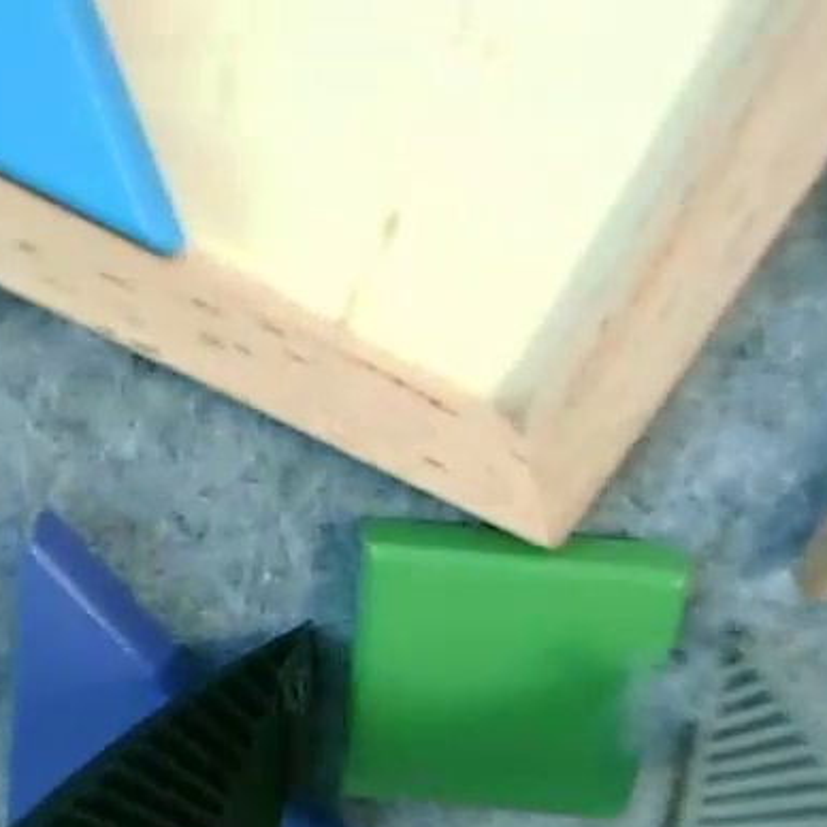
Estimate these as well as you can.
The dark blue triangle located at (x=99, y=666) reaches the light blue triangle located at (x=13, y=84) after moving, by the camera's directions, 0.1 centimetres left, 5.5 centimetres up and 2.7 centimetres back.
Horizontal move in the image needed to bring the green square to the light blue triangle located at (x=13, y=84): left.
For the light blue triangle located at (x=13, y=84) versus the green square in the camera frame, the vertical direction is up.
